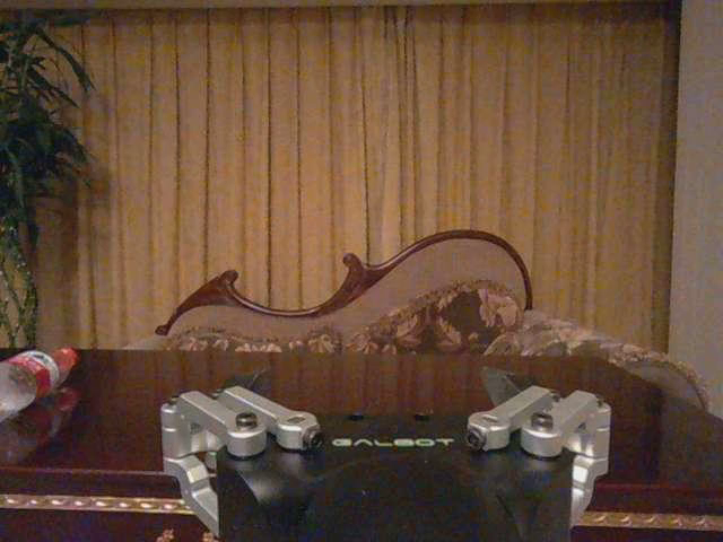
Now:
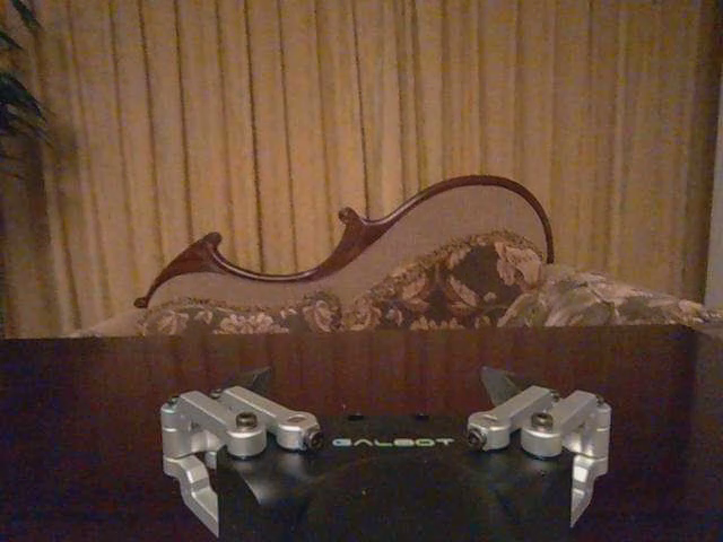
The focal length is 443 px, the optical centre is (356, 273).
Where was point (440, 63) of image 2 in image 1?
[436, 131]
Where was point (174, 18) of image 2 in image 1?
[206, 83]
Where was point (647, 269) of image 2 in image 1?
[621, 319]
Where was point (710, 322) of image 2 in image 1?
[642, 361]
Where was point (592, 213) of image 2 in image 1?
[570, 267]
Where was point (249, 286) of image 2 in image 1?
[260, 319]
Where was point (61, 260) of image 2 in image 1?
[86, 289]
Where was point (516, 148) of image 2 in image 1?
[503, 206]
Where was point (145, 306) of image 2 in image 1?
[165, 333]
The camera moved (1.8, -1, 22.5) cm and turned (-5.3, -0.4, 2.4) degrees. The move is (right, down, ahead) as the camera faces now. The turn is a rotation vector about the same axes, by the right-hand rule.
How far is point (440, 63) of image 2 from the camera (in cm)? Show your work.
Same point in image 1: (436, 131)
Lens distortion: small
With the camera's turn undone = (436, 131) rotated by (5.3, 0.4, -2.4) degrees = (435, 81)
Disparity in y = 81 − 63 = 18 px
Pixels from centre = 81 − 273 = -192 px
Depth = (focal length × move down − pixels from centre × move ahead) / disparity = (443 × (-1) − (-192) × 22.5) / 18 = (-443 − (-4320)) / 18 = 3877 / 18 = 215.4 cm
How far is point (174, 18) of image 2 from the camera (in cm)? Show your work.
Same point in image 1: (206, 83)
Lens distortion: small
With the camera's turn undone = (206, 83) rotated by (5.3, 0.4, -2.4) degrees = (194, 40)
Disparity in y = 40 − 18 = 22 px
Pixels from centre = 40 − 273 = -233 px
Depth = (focal length × move down − pixels from centre × move ahead) / disparity = (443 × (-1) − (-233) × 22.5) / 22 = (-443 − (-5242.5)) / 22 = 4799.5 / 22 = 218.2 cm
